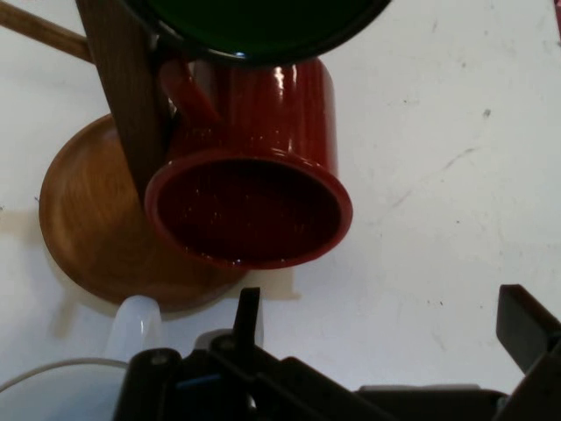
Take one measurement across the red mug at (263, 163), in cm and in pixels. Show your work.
True size ~ 7.6 cm
Edges: (167, 163), (336, 163)
Apparent size = 336 - 167 = 169 px
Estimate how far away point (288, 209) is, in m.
0.30
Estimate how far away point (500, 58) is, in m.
0.43
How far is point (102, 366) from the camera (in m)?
0.21
